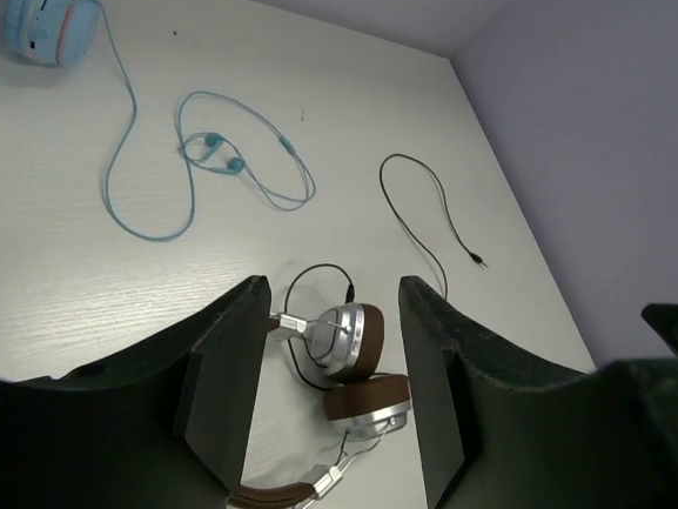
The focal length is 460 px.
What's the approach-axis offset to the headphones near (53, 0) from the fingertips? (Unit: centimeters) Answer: 28.1 cm
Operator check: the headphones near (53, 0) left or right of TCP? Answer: left
